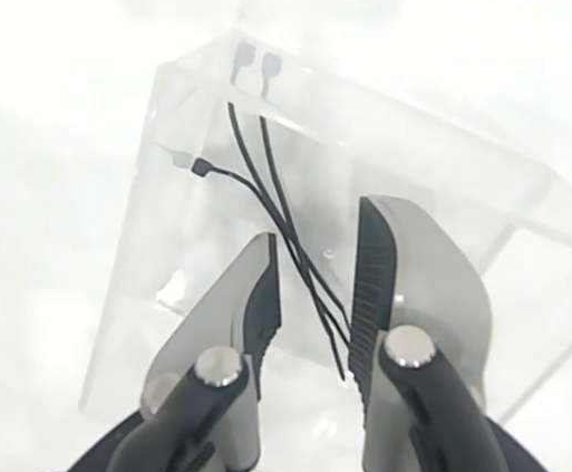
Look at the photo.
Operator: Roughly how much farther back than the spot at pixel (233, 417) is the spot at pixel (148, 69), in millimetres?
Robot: 47 mm.
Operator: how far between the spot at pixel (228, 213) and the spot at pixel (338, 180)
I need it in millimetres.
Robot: Around 34 mm, point to point.
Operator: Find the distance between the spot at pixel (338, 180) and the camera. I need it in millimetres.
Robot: I'd estimate 135 mm.
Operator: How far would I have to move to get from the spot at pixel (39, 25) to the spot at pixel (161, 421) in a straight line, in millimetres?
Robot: 104 mm or so.
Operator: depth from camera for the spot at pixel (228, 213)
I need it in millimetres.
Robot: Estimated at 145 mm.
